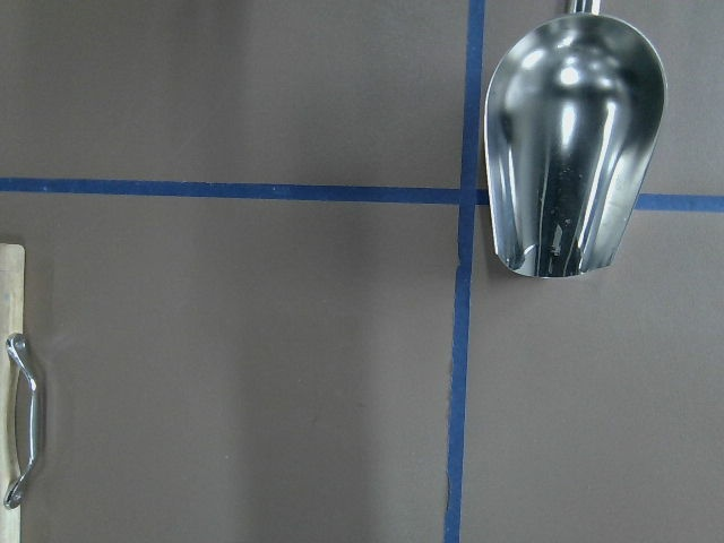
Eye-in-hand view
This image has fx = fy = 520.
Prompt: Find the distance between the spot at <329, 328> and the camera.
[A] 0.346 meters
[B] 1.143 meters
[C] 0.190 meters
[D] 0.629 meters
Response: A

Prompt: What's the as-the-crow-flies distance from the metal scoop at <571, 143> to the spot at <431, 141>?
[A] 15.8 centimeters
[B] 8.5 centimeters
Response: B

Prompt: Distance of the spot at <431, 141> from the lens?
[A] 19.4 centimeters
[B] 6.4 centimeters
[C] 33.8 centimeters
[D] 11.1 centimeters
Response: C

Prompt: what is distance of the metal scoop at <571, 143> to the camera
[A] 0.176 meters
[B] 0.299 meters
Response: B

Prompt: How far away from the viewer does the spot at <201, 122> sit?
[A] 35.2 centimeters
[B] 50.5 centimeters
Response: A

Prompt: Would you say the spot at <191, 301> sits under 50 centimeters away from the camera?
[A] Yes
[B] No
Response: A

